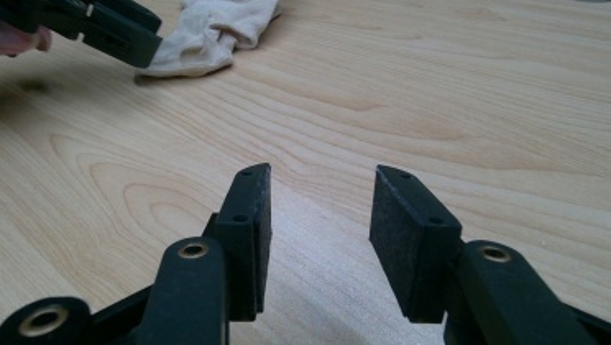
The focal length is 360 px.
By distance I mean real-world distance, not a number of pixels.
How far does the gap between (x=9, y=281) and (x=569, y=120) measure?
28.2 cm

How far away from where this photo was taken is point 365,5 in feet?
1.065

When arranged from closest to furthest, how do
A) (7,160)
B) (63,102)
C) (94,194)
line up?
(94,194)
(7,160)
(63,102)

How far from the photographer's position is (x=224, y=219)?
0.240 feet

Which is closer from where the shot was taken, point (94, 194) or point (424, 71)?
point (94, 194)

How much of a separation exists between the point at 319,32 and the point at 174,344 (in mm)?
281

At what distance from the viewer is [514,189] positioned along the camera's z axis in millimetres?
166

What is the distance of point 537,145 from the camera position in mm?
187

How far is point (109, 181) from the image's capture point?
7.04 inches

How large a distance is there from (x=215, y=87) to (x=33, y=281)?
0.150 meters

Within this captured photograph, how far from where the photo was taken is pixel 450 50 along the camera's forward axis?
0.262m

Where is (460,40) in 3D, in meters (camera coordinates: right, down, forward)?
(0.116, -0.099, 0.272)

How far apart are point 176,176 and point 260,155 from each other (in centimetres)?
4.4

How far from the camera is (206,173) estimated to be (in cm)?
18.0

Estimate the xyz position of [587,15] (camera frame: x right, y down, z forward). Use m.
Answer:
(0.224, -0.125, 0.294)

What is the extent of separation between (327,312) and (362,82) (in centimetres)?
15.5

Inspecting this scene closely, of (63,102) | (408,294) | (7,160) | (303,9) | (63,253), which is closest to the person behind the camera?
(408,294)

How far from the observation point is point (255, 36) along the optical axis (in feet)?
0.886

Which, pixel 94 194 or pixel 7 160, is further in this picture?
pixel 7 160

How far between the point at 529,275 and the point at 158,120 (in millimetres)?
205

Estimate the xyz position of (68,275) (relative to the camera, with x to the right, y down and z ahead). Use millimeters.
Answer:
(-97, 42, 141)

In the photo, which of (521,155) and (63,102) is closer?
(521,155)

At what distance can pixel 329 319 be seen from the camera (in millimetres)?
125
